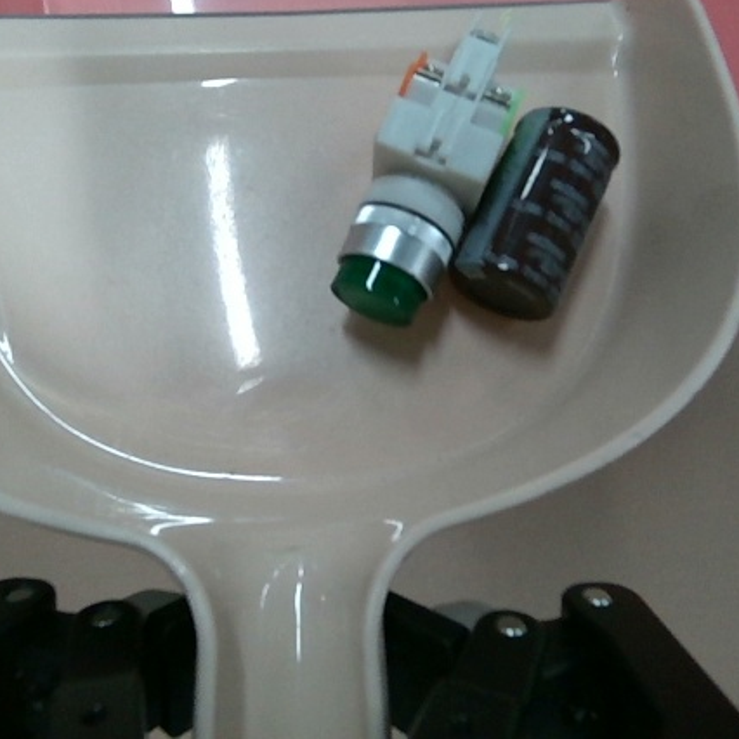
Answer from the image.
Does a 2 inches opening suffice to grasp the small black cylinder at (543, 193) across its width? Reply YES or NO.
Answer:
YES
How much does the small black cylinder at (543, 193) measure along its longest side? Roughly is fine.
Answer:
about 2 inches
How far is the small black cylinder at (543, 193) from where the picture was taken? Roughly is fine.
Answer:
about 7 inches
